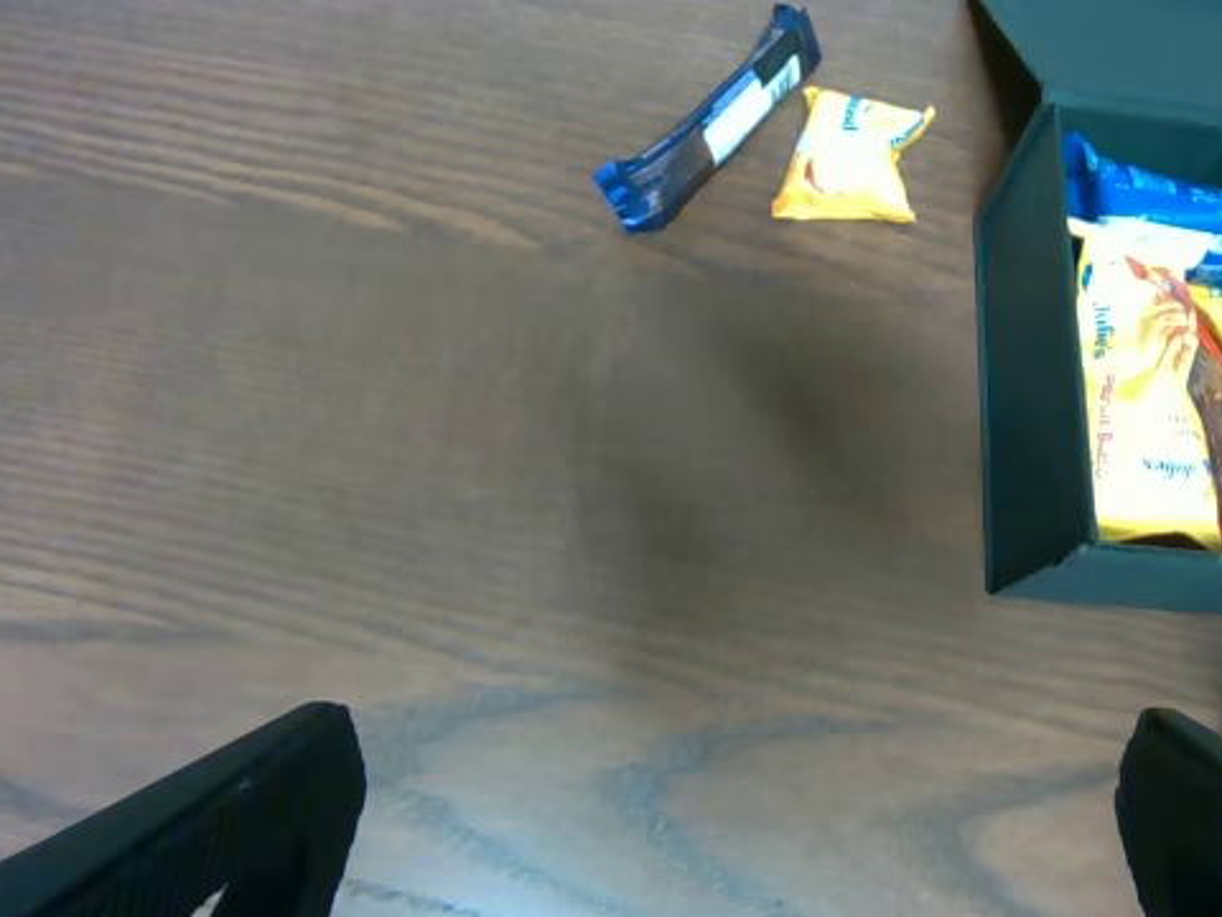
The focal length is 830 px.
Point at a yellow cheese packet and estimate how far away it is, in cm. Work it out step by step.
Location: (843, 182)
Opposite edges: (843, 218), (863, 100)
Apparent size = √((863 - 843)² + (218 - 100)²) = 120 px
Physical size ≈ 5.5 cm
Distance from the camera = focal length × physical size / apparent size = 830 × 5.5 / 120 = 38.0 cm
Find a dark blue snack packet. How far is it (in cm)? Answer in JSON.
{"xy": [645, 182], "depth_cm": 35.4}
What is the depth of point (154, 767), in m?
0.28
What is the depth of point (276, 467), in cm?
32.4
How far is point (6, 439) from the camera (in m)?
0.32
